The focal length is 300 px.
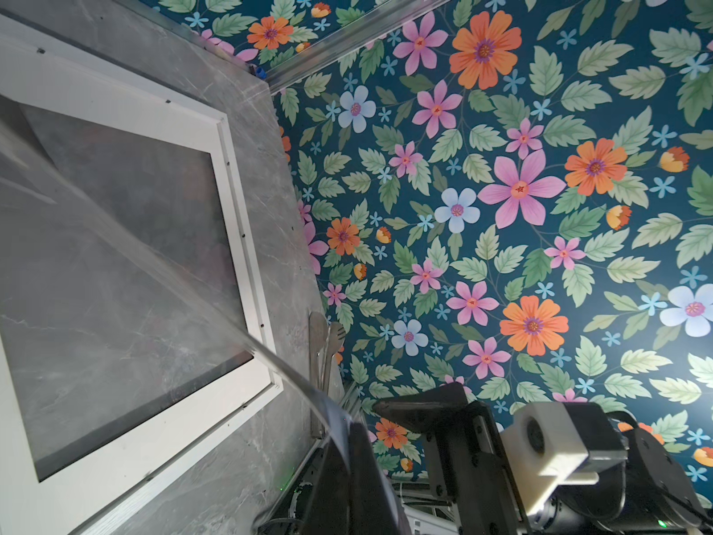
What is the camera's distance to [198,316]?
41.2 centimetres

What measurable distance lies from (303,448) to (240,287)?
32.1 centimetres

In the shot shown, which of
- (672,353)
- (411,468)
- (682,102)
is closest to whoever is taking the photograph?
(682,102)

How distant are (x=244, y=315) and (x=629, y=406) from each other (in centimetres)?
75.2

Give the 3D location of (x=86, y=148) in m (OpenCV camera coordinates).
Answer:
(-0.297, -0.122, 0.323)

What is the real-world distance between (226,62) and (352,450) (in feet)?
2.18

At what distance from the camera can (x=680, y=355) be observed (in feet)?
1.78

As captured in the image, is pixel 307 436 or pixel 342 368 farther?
pixel 342 368

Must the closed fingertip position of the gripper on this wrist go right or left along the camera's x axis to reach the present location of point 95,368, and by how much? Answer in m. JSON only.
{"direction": "left", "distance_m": 0.264}

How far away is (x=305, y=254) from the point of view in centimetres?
69.1

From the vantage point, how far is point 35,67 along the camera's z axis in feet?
0.96

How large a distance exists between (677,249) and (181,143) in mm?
822

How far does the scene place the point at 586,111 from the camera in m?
0.52

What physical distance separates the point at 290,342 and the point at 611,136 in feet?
2.20

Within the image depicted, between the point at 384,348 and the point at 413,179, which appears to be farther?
the point at 384,348

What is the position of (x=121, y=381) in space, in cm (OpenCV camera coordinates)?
(-25.5, 11.6, 31.7)

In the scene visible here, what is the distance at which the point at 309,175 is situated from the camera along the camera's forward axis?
741 mm

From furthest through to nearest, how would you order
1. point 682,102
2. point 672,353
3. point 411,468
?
point 411,468, point 672,353, point 682,102

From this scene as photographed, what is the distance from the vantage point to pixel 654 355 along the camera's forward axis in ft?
1.83

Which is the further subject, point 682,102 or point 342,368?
point 342,368

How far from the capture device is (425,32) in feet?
1.93

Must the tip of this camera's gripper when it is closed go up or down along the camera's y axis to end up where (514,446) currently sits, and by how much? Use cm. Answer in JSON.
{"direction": "down", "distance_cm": 6.9}

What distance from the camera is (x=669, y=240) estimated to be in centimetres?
51.7

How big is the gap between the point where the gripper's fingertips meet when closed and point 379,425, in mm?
804

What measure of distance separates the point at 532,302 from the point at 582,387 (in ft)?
0.62

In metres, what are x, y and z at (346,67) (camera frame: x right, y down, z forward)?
(-0.022, -0.410, 0.654)

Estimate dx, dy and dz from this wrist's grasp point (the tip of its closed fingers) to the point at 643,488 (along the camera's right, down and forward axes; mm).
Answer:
(202, 92, 114)
